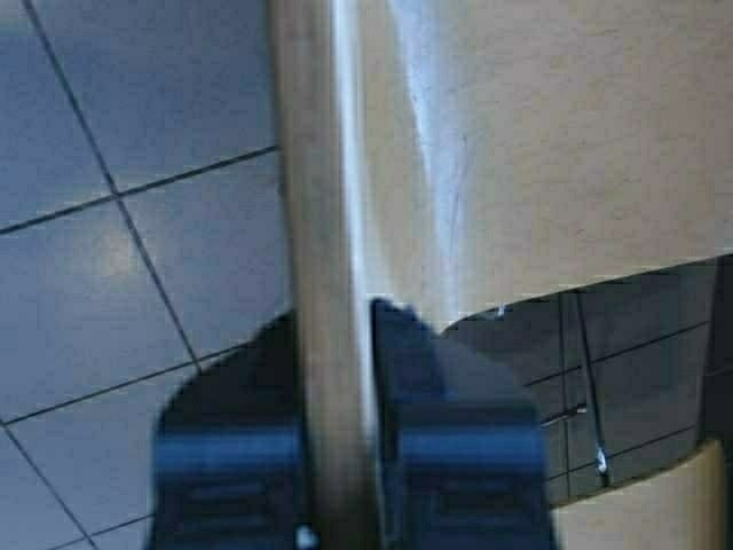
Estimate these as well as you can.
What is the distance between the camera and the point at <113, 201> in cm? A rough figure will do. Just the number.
88
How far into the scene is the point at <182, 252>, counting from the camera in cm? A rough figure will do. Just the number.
94
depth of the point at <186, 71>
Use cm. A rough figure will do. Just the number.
82
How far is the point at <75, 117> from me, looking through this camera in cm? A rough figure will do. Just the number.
82
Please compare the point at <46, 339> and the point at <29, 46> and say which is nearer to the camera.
point at <29, 46>
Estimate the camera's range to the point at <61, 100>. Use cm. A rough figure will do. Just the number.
81
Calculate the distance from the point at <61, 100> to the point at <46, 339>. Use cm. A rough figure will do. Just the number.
31
